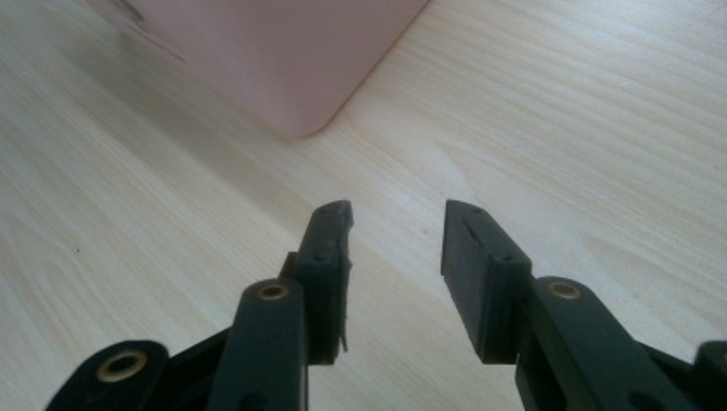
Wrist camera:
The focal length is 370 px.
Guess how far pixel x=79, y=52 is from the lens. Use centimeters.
28.1 cm
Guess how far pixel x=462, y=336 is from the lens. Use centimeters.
17.0 cm
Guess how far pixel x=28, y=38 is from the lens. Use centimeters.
29.7 cm
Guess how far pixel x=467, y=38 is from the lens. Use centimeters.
22.4 cm
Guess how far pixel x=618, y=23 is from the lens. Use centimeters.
21.0 cm
